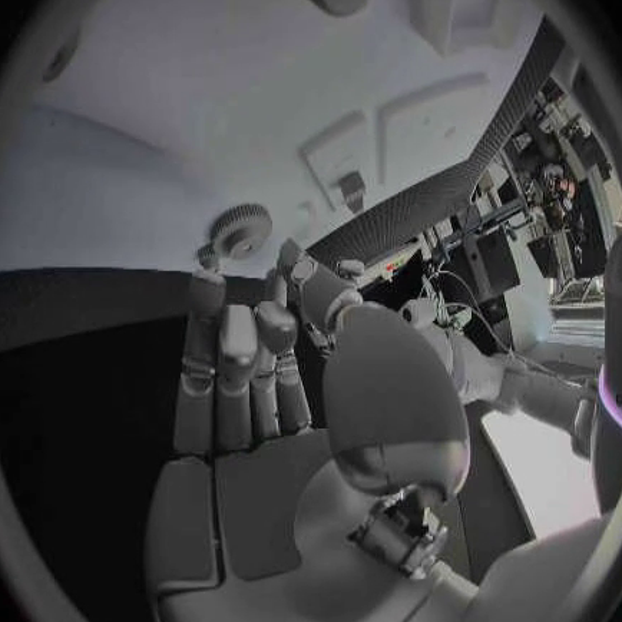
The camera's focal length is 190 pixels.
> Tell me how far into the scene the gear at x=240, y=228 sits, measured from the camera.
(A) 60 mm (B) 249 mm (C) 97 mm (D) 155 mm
D
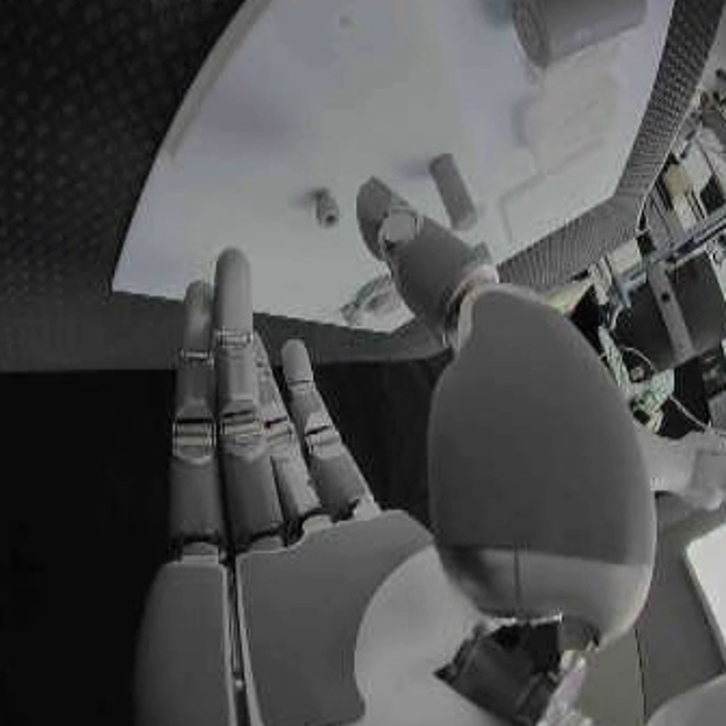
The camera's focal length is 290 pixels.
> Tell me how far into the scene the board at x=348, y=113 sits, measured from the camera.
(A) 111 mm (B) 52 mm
A
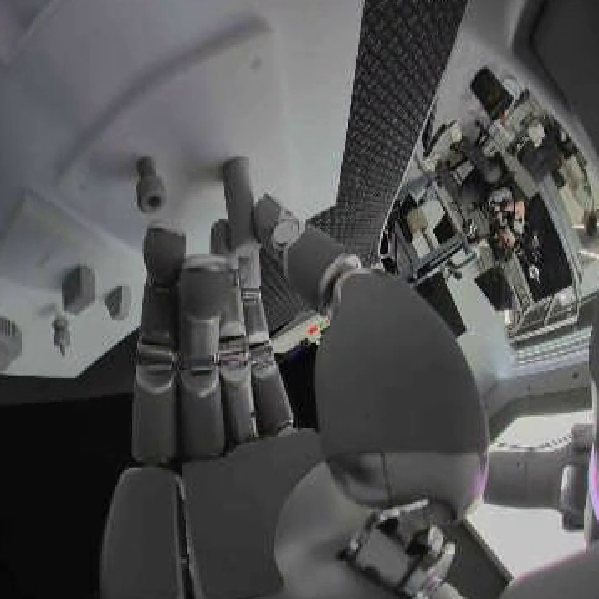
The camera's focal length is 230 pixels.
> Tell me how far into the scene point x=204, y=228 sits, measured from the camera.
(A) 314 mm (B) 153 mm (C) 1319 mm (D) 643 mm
B
